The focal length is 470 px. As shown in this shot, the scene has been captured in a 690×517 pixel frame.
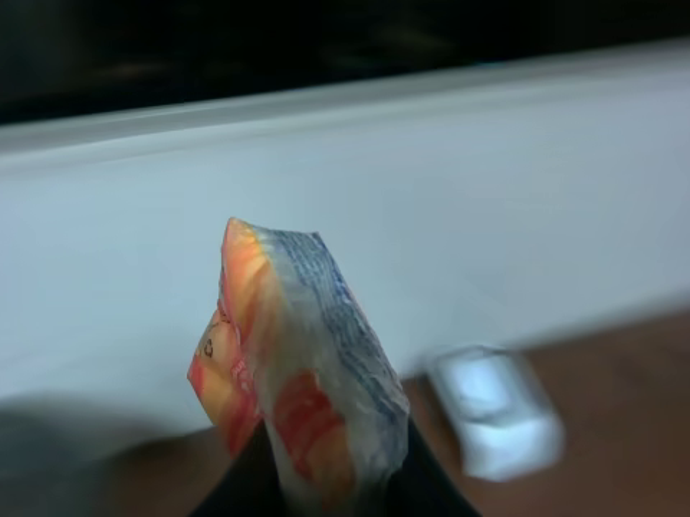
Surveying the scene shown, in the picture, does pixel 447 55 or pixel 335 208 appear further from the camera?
pixel 447 55

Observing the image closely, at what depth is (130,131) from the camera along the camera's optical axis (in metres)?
0.386

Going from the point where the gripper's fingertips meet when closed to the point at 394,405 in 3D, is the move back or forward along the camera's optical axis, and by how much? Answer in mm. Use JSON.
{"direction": "back", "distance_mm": 21}

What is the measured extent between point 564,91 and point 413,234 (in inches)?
8.64

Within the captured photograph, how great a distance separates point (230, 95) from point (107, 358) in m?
0.298

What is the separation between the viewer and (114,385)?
486 mm

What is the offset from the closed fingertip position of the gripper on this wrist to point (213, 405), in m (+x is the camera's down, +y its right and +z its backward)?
(0.003, -0.029, -0.022)

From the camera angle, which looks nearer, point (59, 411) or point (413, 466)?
point (413, 466)

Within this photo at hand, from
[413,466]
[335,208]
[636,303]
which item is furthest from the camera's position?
[636,303]

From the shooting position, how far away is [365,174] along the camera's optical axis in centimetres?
46.1

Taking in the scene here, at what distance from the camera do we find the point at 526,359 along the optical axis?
0.653 m

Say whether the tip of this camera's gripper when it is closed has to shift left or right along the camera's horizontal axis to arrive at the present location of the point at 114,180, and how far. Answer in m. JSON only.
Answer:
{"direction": "left", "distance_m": 0.191}

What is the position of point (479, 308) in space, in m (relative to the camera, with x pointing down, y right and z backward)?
(0.065, 0.176, -0.621)

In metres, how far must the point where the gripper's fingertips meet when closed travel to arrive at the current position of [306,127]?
0.363

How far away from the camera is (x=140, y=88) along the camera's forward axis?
1.480ft

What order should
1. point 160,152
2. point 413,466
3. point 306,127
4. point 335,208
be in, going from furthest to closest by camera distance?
point 335,208, point 306,127, point 160,152, point 413,466

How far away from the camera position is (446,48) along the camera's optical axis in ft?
1.704

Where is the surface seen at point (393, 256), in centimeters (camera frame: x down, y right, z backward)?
(-0.3, 5.3, -52.4)

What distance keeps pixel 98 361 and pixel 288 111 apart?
1.029ft

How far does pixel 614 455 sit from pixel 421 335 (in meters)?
0.249

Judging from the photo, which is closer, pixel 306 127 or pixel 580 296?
pixel 306 127

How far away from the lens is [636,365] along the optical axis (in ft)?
2.101

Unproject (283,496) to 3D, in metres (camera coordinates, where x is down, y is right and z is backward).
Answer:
(0.034, -0.009, -0.067)

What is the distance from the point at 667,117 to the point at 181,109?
552 millimetres

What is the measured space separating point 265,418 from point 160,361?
46.0 centimetres

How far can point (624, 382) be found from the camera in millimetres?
617

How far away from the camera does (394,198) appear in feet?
1.594
